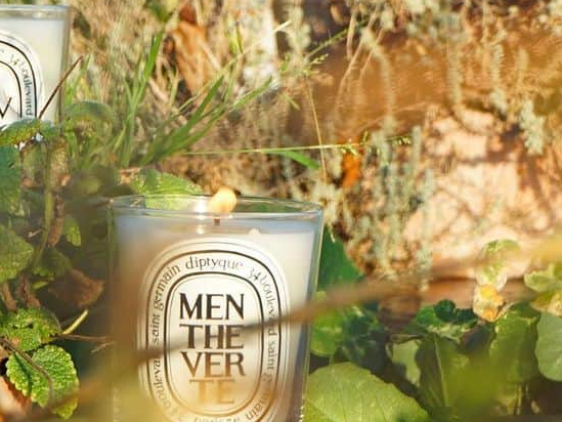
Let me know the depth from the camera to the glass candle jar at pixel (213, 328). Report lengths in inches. 29.1 in
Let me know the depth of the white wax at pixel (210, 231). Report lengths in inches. 29.2 in
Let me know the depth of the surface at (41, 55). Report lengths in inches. 37.4 in
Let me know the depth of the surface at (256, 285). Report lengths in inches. 29.0 in
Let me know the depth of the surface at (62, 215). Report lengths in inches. 32.6 in
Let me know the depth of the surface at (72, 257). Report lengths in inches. 34.2 in
